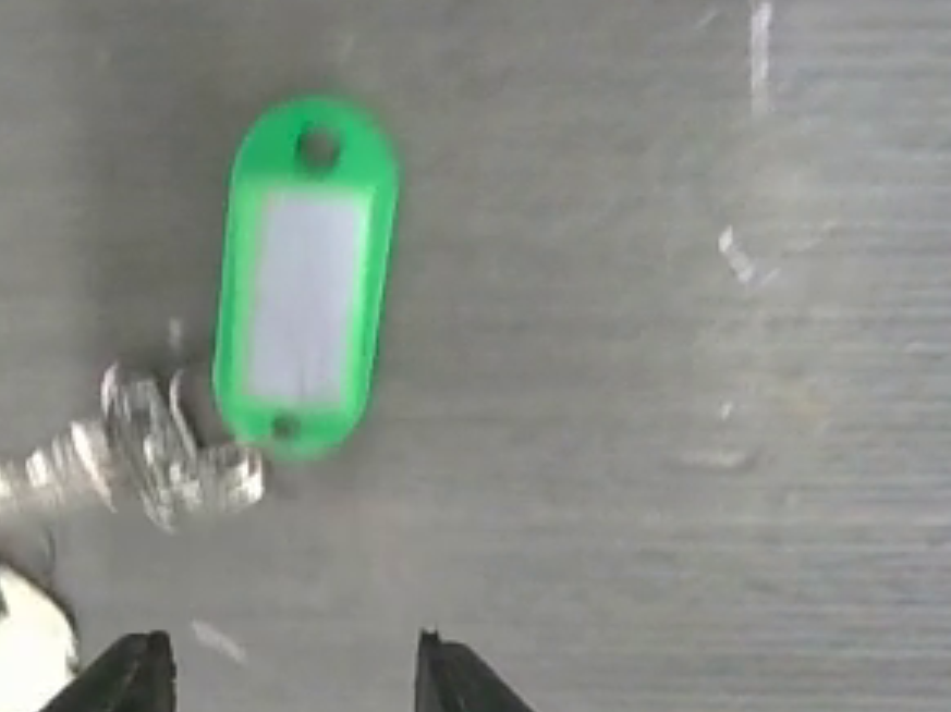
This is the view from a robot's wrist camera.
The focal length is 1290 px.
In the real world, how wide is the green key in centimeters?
Roughly 2.2 cm.
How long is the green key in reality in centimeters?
5.1 cm end to end.
